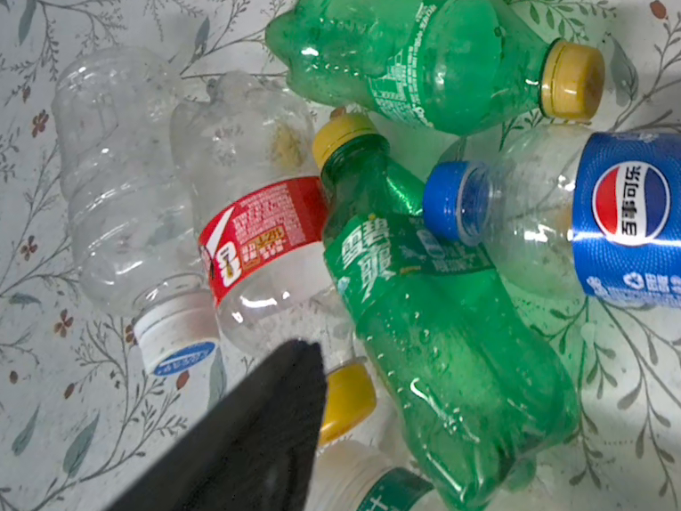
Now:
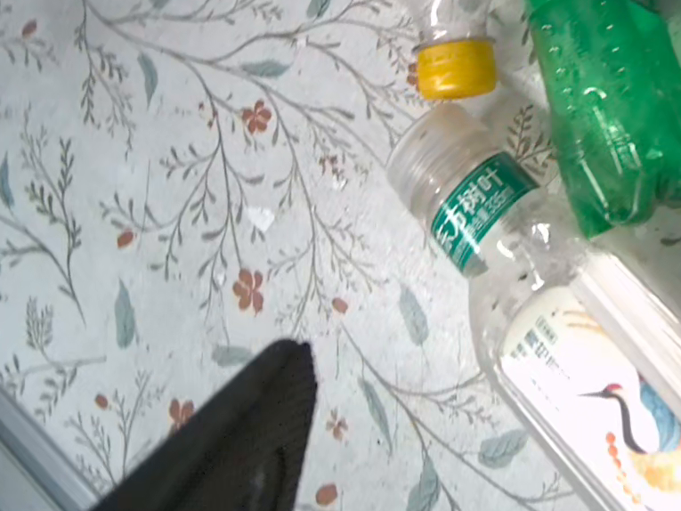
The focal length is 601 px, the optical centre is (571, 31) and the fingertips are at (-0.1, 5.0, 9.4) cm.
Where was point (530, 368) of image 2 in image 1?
out of view
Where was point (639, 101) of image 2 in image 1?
[458, 370]
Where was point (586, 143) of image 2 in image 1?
[426, 435]
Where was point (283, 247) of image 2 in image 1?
out of view
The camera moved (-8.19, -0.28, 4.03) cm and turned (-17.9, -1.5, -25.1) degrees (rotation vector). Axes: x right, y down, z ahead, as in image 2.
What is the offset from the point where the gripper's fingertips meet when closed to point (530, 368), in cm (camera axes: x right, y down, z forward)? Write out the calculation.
Match in image 1: out of view, so can't triangulate
Depth ≈ 17.9 cm
Right of the camera ≈ -1.2 cm
Down from the camera ≈ 9.4 cm
Offset = (right, down, depth) − fingertips = (-1.2, 9.4, 17.9) − (-0.1, 5.0, 9.4) = (-1.1, 4.4, 8.5) cm
Between the fingers? no
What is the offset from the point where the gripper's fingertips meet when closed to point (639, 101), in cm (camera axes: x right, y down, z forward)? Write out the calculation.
Match in image 1: (458, 370)
Lens distortion: small
Without the rotation = (458, 370) rotated by (17.9, 1.5, 25.1) degrees = (403, 92)
Disparity in x = 403 − 639 = -236 px
Pixels from centre = 403 − 571 = -168 px
Depth = (focal length × move right − pixels from centre × move ahead) ÷ disparity = (601 × (-8.19) − (-168) × 4.03) ÷ (-236) = (-4922.19 − (-677.04)) ÷ (-236) = -4245.15 ÷ (-236) = 18.0 cm
Right of the camera ≈ 2.1 cm
Down from the camera ≈ 1.9 cm
Offset = (right, down, depth) − fingertips = (2.1, 1.9, 18.0) − (-0.1, 5.0, 9.4) = (2.2, -3.1, 8.6) cm
Between the fingers? no
